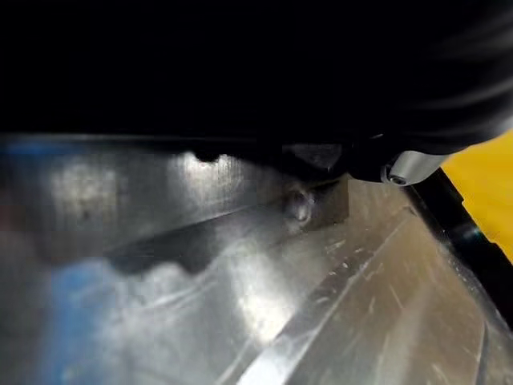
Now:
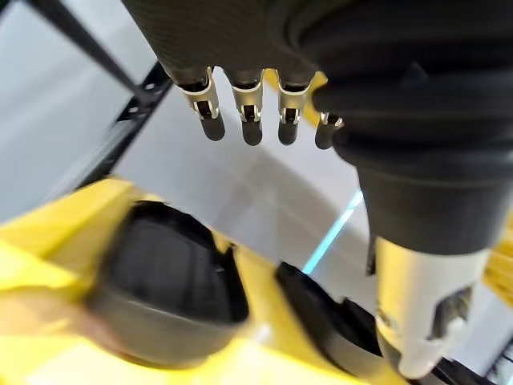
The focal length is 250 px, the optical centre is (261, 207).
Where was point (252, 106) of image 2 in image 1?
moved
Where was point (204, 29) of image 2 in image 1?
on the gripper
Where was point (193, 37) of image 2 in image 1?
on the gripper
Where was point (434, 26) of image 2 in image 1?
on the gripper
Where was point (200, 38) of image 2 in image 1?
on the gripper
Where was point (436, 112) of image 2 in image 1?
on the gripper
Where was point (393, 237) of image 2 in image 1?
on the gripper
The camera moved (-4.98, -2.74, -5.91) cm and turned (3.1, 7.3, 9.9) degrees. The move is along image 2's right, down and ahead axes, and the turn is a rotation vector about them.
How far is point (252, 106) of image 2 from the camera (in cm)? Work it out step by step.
Same point in image 1: it moved, so can't triangulate
Depth by eye ≈ 17.2 cm
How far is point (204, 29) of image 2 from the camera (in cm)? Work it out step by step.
Same point in image 1: it moves with the camera, so can't triangulate
Depth by eye ≈ 6.8 cm
